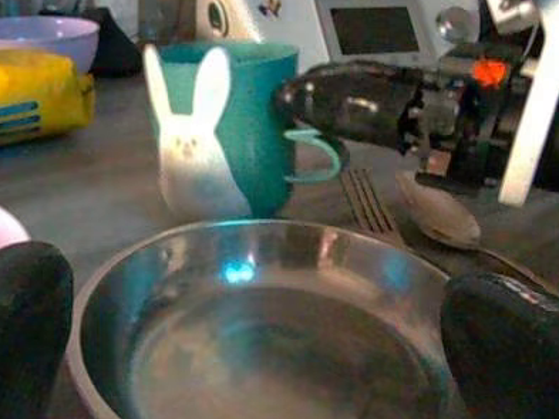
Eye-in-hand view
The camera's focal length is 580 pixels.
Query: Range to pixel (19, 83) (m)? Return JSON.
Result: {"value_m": 0.387}
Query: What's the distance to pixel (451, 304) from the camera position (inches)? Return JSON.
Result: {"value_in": 3.9}
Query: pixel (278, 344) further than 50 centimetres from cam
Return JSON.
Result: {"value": false}
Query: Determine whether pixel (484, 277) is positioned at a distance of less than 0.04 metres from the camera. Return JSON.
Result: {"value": false}
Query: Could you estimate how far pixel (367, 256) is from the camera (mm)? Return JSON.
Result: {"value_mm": 262}
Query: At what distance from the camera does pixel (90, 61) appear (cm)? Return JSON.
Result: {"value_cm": 54.7}
